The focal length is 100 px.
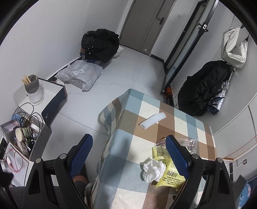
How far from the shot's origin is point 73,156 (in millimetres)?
66

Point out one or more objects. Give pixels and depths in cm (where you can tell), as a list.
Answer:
- yellow wrapper (169,178): 15.1 cm
- table (121,164): 17.2 cm
- grey parcel bag (80,75): 71.5 cm
- tube (152,120): 25.7 cm
- tissue (153,170): 15.1 cm
- door (149,24)

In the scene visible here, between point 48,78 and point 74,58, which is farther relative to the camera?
point 74,58

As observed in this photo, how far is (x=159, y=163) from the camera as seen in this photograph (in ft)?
0.511

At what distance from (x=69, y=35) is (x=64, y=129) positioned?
0.834 meters

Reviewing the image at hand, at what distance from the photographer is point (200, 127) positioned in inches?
12.87

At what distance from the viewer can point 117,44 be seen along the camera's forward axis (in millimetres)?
963

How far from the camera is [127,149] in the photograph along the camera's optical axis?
195 mm

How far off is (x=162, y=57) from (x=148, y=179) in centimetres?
246.3

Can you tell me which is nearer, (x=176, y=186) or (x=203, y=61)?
(x=176, y=186)

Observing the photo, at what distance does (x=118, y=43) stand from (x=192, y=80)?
3.064 ft

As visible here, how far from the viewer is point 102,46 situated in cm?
78.8

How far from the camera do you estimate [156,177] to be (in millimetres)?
138

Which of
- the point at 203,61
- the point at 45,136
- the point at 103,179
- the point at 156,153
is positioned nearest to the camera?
the point at 103,179

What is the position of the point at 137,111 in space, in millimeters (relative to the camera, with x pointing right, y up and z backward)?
(25, -4, -269)

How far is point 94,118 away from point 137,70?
1021 mm

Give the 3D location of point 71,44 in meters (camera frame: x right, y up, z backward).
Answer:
(-0.569, 0.661, -0.715)

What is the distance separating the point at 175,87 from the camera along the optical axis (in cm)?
105.0
